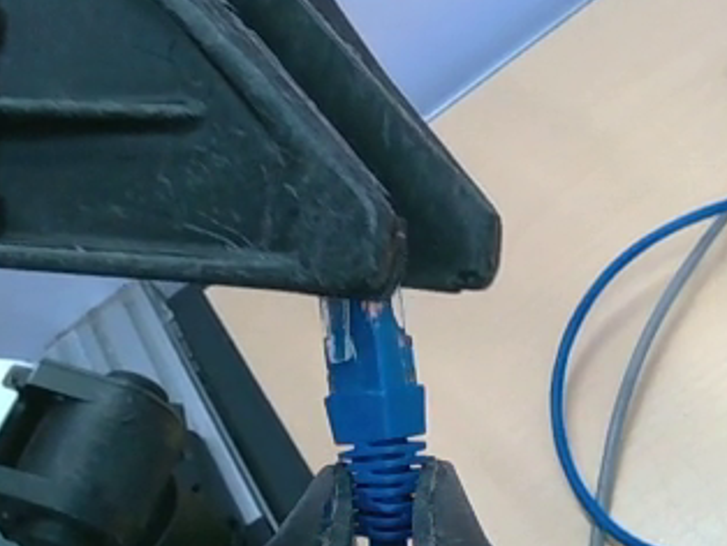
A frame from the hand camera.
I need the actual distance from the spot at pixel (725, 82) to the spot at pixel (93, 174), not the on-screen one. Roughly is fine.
around 0.50 m
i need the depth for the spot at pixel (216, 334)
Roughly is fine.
around 0.63 m
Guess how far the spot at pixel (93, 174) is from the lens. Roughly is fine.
around 0.15 m
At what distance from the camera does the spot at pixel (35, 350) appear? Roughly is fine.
around 0.71 m
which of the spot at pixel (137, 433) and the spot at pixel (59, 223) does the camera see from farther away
the spot at pixel (137, 433)
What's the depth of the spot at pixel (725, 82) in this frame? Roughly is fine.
around 0.56 m
